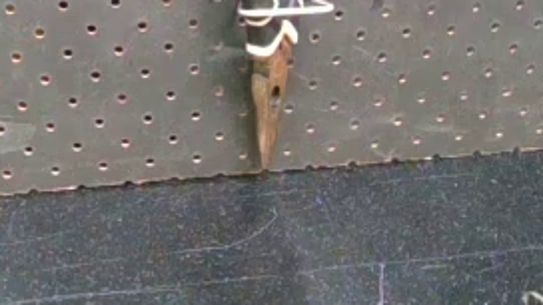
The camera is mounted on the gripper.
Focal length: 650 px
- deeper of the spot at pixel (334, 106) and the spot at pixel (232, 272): The spot at pixel (334, 106)
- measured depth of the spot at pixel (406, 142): 39.2cm
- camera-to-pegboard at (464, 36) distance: 37.0cm
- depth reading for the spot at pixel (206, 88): 34.5cm
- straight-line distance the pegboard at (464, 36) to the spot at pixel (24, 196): 25.8cm
